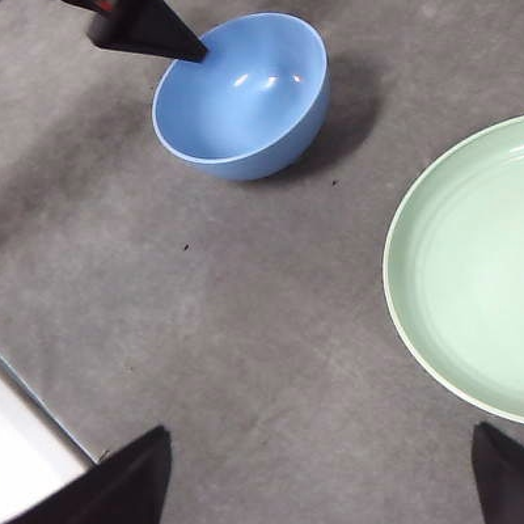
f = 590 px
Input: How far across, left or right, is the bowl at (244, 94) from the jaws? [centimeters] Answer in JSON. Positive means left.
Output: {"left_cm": 6.2}
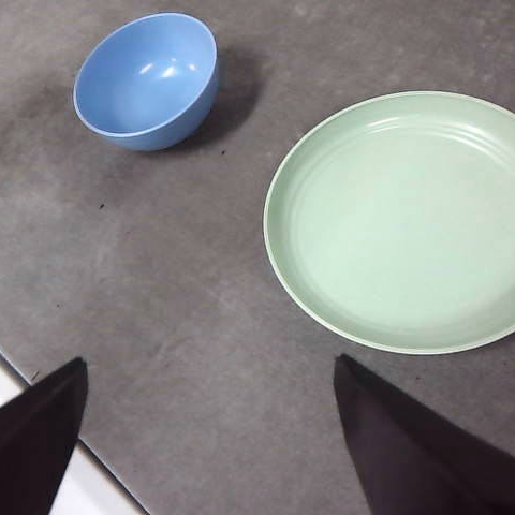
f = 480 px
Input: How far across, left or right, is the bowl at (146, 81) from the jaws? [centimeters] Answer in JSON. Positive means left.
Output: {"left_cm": 6.3}
